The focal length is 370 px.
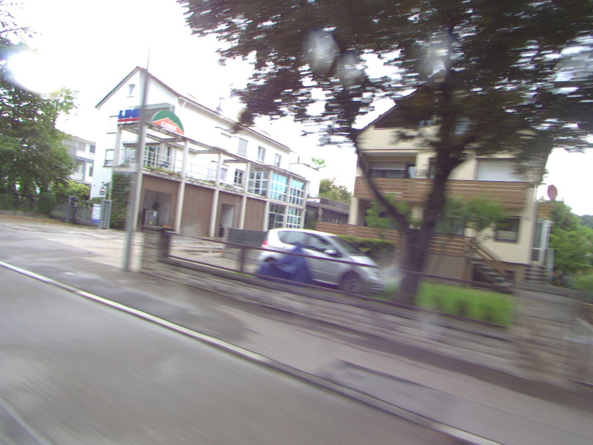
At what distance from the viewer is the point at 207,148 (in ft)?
88.0

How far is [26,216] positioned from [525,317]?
85.5ft

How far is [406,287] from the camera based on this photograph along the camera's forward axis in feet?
25.3

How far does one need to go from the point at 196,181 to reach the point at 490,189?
1883 centimetres

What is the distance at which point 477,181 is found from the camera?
17.4m

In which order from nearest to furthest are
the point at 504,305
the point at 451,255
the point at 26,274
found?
the point at 26,274 < the point at 504,305 < the point at 451,255

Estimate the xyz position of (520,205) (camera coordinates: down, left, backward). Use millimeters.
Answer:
(-725, -10130, -16411)

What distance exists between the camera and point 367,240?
713 inches

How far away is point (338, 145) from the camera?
5.93m

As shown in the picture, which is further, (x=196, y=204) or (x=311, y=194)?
(x=311, y=194)

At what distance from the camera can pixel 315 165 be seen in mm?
43526

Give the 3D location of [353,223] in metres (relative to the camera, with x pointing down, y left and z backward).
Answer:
(0.03, -3.31, -21.18)

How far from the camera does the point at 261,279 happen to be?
24.2ft

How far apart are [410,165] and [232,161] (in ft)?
53.0

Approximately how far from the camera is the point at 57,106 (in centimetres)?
2662

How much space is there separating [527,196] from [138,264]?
53.7 ft

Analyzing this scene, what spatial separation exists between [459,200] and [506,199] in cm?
361

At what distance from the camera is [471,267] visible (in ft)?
49.4

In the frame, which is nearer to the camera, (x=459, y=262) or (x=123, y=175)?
(x=459, y=262)

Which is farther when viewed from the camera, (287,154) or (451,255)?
(287,154)

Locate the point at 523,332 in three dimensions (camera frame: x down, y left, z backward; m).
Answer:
(1.34, -2.86, -4.53)

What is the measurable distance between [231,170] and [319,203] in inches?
408

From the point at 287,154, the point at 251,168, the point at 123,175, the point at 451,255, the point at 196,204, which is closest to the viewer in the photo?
the point at 451,255
